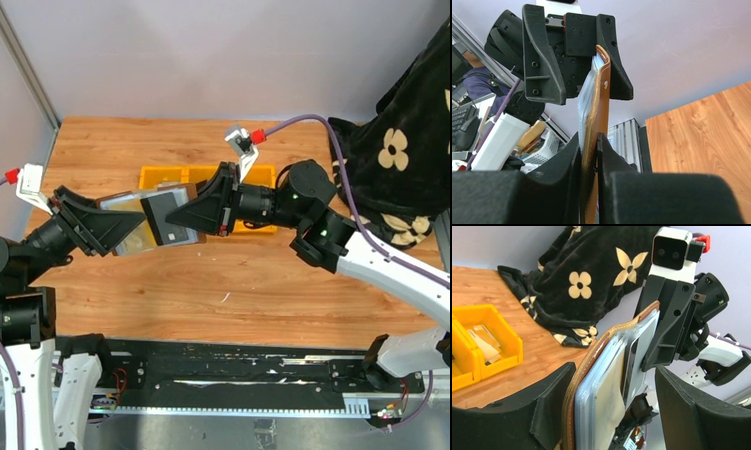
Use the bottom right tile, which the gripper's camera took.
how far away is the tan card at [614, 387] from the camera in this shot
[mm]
137 mm
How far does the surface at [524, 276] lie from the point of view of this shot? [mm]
844 mm
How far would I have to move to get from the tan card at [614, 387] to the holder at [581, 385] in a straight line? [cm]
3.6 cm
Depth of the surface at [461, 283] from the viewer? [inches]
26.3 in
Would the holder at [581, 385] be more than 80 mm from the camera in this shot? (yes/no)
yes
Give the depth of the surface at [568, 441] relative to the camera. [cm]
10.8 cm
